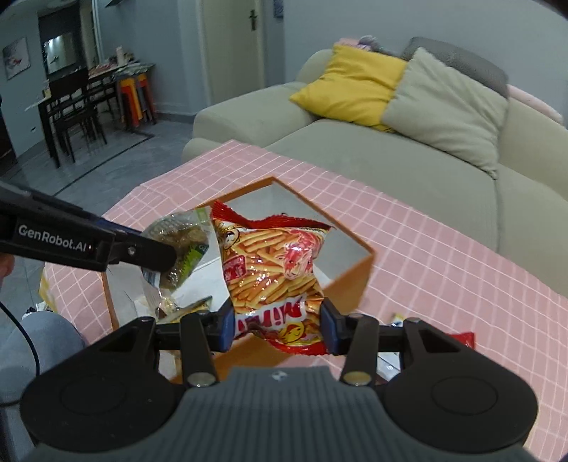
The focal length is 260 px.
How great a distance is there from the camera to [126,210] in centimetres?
56.1

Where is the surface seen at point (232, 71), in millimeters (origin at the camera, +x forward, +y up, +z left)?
(2238, 1669, 479)

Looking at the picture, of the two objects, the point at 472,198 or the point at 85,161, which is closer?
the point at 472,198

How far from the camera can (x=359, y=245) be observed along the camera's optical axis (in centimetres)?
31.3

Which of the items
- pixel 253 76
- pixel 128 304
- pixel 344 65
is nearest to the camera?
pixel 128 304

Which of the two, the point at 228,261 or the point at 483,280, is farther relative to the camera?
the point at 483,280

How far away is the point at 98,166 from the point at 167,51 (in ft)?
3.872

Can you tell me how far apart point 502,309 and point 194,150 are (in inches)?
37.99

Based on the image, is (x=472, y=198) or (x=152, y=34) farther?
(x=152, y=34)

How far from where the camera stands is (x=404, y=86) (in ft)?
2.478

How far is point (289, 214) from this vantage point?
1.403 ft

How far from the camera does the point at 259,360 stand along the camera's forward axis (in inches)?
10.49

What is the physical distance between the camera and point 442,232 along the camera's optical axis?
47.4cm

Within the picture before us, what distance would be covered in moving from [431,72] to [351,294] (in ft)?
2.989

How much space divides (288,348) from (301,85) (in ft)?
4.052

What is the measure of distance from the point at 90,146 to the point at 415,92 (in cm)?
287.4

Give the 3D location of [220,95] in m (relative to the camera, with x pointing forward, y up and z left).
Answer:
(2.275, 1.406, 0.586)

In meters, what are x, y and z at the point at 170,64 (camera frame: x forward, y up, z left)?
(1.855, 1.567, 0.987)

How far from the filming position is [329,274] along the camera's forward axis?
1.319 ft

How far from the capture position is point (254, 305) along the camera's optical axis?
4.71 inches

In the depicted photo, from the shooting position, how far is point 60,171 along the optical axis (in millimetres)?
1827

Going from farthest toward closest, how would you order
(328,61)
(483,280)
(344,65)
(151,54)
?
(151,54), (328,61), (344,65), (483,280)

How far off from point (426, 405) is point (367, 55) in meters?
1.196
